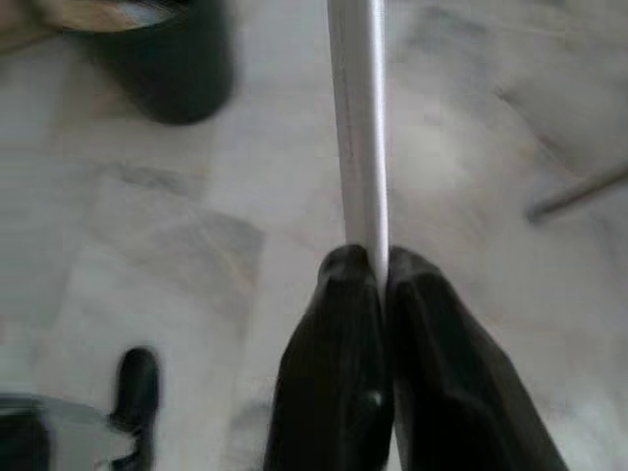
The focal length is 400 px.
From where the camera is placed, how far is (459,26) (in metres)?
0.862

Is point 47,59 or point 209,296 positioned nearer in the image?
point 209,296

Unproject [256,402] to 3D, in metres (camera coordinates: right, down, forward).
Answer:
(-0.093, 0.284, 0.658)

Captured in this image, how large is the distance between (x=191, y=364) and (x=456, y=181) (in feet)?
1.997

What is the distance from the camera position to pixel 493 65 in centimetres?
85.1

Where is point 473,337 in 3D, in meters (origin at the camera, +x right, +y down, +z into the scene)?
(0.025, 0.017, 0.063)

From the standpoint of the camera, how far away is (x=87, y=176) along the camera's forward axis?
804mm

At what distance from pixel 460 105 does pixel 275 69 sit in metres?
0.396

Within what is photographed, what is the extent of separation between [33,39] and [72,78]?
0.382 ft

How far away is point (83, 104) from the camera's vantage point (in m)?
0.833

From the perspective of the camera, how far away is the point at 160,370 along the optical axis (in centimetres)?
66.3

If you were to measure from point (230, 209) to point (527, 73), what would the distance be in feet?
2.262

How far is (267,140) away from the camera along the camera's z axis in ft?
2.621

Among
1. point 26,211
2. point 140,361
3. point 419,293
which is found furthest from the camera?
point 26,211

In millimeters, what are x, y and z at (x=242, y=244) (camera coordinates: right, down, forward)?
(-127, 26, 722)

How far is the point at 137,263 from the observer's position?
71.9 cm

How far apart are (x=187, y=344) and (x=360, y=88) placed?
2.212 feet

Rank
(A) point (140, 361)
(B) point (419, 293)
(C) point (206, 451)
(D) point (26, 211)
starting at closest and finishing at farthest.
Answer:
1. (B) point (419, 293)
2. (A) point (140, 361)
3. (C) point (206, 451)
4. (D) point (26, 211)

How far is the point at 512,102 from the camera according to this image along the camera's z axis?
2.761 feet

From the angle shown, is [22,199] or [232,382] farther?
[22,199]

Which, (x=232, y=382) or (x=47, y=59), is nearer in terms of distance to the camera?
(x=232, y=382)

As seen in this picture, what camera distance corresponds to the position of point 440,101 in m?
0.833

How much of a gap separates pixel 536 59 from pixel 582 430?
0.734m
